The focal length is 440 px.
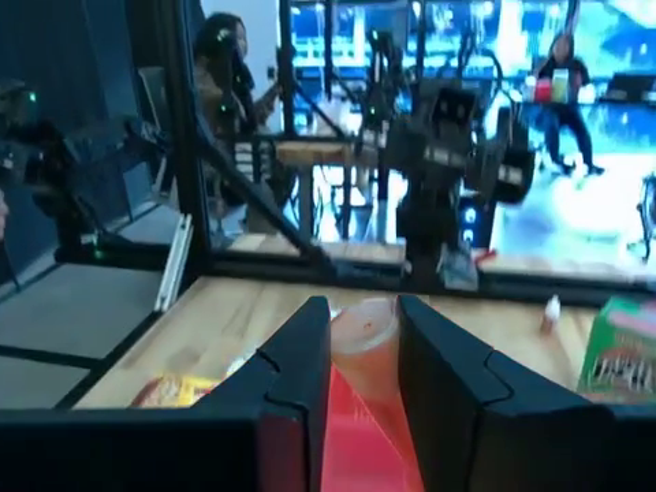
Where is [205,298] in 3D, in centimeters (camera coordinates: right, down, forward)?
(-18.6, 8.0, 67.8)

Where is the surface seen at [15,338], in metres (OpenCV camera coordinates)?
(-1.478, 0.437, 2.087)

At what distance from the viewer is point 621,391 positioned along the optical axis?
0.410 metres

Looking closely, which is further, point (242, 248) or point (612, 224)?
point (612, 224)

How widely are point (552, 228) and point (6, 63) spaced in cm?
355.0

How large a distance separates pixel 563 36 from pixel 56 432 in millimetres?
4328

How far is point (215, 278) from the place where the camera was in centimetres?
74.0

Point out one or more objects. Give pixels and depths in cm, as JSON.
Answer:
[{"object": "small orange-red bottle", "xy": [365, 342], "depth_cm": 9.8}]

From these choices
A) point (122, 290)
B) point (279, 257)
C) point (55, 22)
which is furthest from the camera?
point (55, 22)

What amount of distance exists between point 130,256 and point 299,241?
1.040 ft

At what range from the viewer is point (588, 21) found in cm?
349.2

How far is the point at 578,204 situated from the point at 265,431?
3922 mm

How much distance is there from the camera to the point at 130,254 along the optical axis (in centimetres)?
77.9

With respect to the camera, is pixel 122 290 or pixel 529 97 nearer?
pixel 122 290

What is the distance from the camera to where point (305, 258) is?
0.765 m

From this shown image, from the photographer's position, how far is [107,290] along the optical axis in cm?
251.3

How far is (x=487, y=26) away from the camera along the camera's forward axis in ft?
11.516

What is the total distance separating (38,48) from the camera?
267.5cm
